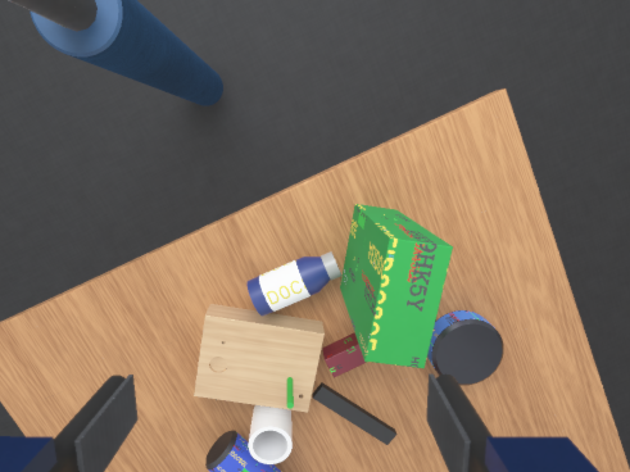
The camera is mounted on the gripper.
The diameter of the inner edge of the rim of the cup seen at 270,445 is 4.0cm.
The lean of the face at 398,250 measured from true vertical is 90 degrees.
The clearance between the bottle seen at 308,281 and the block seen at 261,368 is 0.6cm.
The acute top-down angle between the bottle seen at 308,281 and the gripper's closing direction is 23 degrees.
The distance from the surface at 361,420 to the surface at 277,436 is 10.7cm.
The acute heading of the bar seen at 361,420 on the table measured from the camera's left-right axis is 36 degrees.
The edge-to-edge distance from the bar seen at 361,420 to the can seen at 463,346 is 10.0cm.
